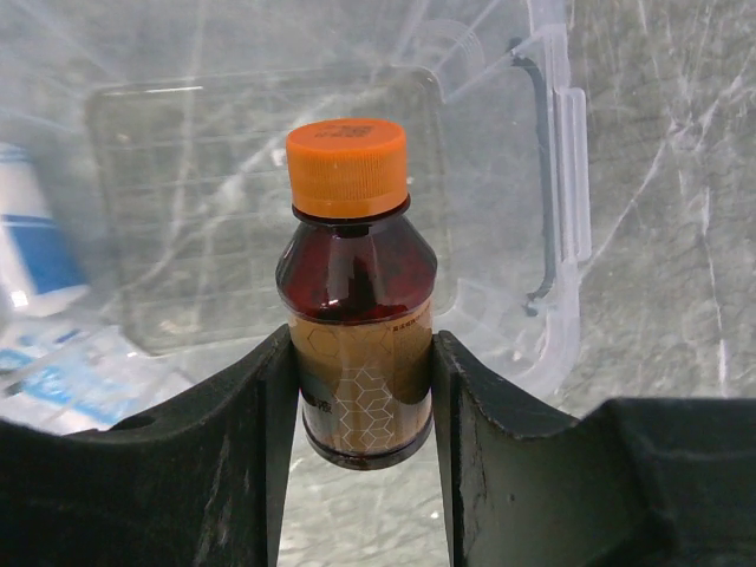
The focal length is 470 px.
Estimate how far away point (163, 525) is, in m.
0.062
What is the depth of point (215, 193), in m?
0.260
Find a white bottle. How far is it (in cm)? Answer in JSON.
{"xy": [43, 280], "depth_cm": 22.0}
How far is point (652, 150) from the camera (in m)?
0.302
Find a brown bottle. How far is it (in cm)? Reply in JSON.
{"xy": [356, 274], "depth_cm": 11.0}
